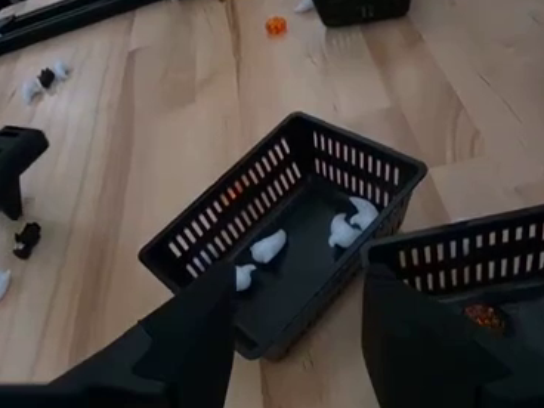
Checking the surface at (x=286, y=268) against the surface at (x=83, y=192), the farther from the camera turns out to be the surface at (x=83, y=192).
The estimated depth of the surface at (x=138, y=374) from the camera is 2.3 inches.
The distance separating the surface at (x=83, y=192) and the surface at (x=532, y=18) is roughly 17.1 inches.
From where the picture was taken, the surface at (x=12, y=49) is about 27.5 inches away.
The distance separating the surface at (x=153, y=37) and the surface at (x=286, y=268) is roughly 16.0 inches.
